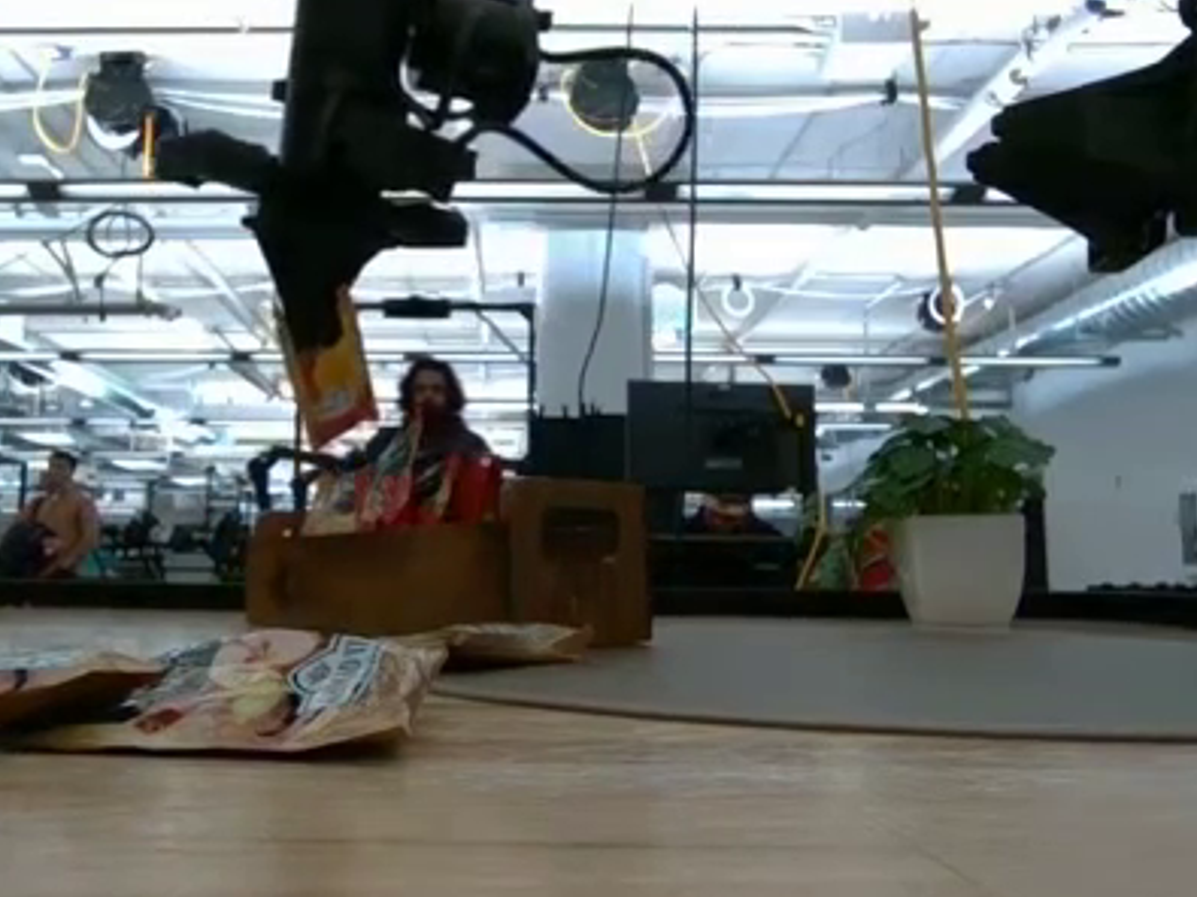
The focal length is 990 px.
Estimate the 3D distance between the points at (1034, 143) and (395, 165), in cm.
27.5
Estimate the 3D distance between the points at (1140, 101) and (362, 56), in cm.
35.3
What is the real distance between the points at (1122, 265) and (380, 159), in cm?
34.8
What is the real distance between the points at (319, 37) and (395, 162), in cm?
9.4
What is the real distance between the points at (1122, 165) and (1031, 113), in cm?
3.9
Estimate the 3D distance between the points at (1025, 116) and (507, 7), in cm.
28.5
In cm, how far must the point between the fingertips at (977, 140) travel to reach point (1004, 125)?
2.1
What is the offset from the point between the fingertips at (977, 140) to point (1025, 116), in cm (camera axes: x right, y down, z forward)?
0.7, -0.1, -2.5
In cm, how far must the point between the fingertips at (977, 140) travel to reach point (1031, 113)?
2.7
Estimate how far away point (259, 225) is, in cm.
53.2
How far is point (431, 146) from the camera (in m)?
0.485
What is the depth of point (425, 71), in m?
0.555
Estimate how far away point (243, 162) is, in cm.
46.9
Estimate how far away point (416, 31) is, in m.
0.538
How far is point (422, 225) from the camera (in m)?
0.591
